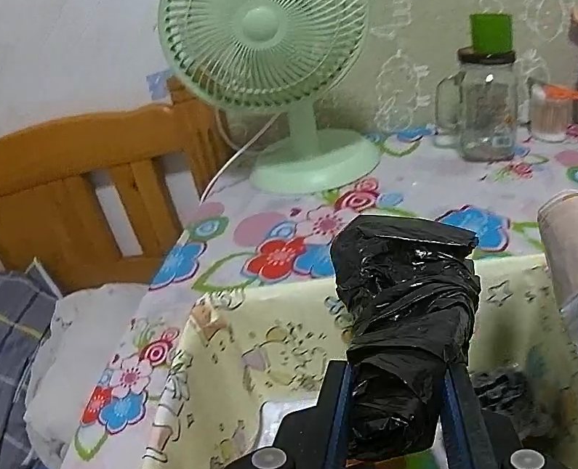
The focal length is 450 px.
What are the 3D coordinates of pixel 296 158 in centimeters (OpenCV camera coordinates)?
(0.9, -9.8, 57.5)

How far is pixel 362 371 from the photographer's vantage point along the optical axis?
10.8cm

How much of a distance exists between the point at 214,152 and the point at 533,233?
1.597 feet

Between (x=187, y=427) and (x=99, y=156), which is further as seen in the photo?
(x=99, y=156)

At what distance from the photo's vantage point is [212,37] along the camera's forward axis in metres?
0.411

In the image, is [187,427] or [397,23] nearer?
[187,427]

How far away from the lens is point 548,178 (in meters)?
0.456

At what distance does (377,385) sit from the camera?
0.342 ft

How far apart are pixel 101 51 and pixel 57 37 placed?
0.104m

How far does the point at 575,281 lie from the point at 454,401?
5.4 cm

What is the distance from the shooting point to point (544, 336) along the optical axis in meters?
0.203

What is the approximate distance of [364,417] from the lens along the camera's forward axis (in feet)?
0.330

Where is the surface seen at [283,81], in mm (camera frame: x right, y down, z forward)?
(-10, -154, 438)

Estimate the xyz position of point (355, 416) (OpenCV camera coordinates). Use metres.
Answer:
(0.015, 0.044, 0.102)

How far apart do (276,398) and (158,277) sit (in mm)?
232

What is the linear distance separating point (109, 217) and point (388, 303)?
2.616ft

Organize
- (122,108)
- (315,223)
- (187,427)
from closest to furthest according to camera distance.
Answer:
1. (187,427)
2. (315,223)
3. (122,108)

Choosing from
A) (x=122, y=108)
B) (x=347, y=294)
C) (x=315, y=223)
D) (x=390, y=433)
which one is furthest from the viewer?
(x=122, y=108)

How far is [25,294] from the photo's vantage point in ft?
2.620

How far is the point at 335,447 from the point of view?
0.082 meters

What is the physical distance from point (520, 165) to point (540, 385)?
36.9cm

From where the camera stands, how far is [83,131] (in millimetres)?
714

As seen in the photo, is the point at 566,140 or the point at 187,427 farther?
the point at 566,140
